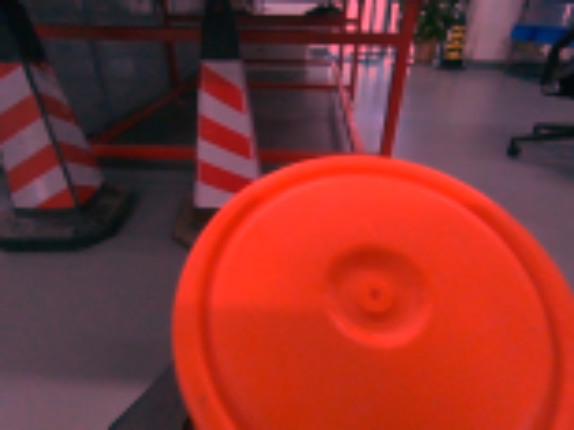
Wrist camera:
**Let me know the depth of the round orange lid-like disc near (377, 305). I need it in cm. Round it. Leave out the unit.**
8

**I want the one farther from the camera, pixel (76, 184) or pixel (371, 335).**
pixel (76, 184)

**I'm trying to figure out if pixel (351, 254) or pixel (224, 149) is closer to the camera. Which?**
pixel (351, 254)

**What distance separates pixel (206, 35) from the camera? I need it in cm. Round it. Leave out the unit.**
92

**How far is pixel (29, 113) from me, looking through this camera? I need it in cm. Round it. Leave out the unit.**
95

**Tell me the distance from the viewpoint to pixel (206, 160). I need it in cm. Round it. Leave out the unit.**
104

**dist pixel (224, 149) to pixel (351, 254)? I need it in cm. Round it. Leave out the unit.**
100

